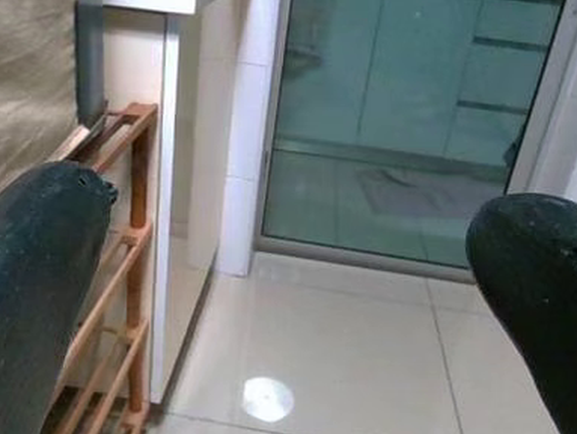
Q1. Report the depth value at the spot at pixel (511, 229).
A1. 0.092 m.

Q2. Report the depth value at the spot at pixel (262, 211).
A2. 1.404 m.

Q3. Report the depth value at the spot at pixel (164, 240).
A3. 0.864 m.

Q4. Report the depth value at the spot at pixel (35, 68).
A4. 0.445 m.

